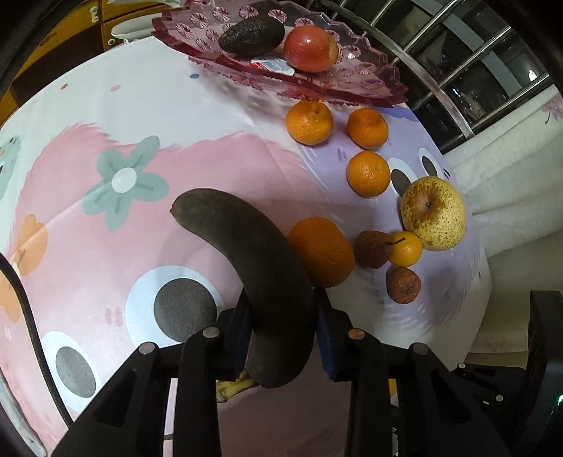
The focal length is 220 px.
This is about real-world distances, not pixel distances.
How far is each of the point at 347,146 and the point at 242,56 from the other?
17.0cm

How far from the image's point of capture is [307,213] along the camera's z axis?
0.537ft

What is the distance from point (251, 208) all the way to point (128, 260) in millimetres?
89

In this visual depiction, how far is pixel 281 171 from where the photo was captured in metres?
0.166

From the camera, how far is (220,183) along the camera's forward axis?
0.148 m

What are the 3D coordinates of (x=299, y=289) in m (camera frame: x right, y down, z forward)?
(0.009, 0.024, 0.100)

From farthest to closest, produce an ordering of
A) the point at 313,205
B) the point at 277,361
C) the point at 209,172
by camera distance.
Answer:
the point at 313,205 → the point at 209,172 → the point at 277,361

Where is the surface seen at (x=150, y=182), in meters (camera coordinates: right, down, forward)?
(-0.093, -0.040, 0.131)

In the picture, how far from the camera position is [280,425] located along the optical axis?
116 mm

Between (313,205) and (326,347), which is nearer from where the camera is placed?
(326,347)

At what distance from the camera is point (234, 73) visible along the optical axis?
0.113m

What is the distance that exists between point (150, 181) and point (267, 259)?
0.343 ft

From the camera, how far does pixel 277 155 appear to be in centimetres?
16.9

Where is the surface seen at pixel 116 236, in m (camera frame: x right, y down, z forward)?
(-0.110, -0.002, 0.115)

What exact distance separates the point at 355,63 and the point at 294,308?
301 millimetres

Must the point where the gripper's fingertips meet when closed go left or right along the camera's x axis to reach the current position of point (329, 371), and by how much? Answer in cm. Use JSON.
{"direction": "right", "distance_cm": 1.9}

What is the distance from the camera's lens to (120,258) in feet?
0.371

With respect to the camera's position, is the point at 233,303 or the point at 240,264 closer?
the point at 240,264

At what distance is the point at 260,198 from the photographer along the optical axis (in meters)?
0.155

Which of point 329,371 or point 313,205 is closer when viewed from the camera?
point 329,371

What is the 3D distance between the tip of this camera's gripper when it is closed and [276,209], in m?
0.062

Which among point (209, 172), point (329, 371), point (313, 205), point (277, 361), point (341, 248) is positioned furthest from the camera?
point (313, 205)

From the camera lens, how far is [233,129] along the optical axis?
16.3cm

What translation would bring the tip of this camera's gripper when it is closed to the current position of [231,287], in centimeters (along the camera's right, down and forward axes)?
(-3.1, -0.4, 0.3)

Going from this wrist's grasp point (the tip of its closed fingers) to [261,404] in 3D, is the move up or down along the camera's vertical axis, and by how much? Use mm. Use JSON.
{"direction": "down", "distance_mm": 80}

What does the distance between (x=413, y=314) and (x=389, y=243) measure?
0.304ft

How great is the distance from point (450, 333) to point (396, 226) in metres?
0.169
